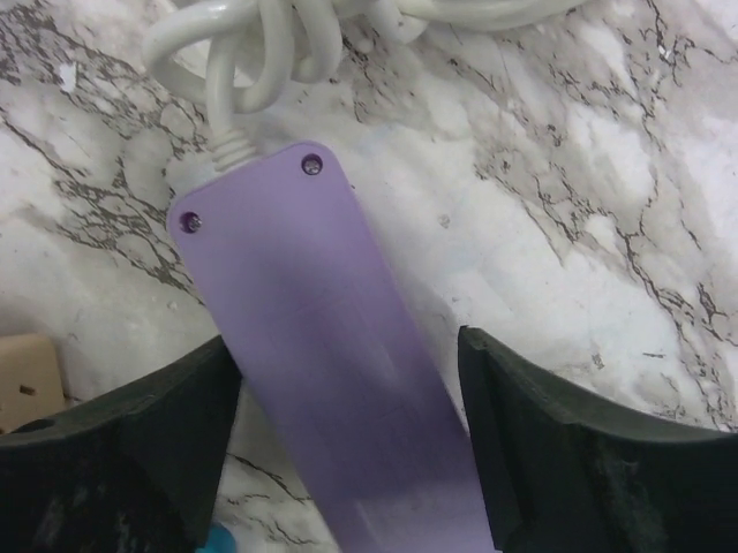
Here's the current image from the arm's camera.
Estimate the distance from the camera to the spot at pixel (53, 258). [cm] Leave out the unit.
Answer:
14.5
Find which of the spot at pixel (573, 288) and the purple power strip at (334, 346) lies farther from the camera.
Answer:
spot at pixel (573, 288)
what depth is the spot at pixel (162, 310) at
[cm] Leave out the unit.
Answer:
15.1
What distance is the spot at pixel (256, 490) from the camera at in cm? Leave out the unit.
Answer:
15.9
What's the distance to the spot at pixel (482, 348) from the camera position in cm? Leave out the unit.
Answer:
12.2
